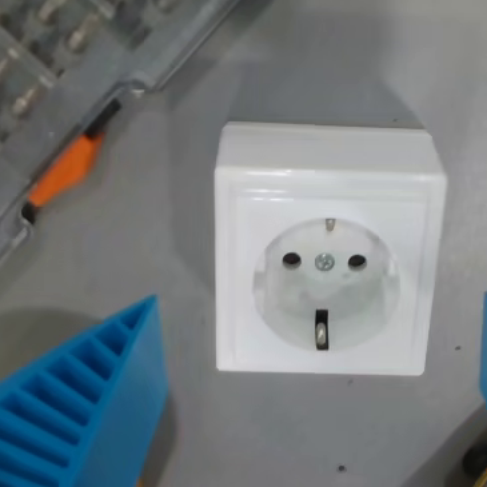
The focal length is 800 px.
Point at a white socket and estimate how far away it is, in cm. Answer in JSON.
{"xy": [328, 212], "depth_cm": 21.0}
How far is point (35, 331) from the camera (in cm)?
27.7
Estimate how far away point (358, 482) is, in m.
0.31
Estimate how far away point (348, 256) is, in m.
0.23
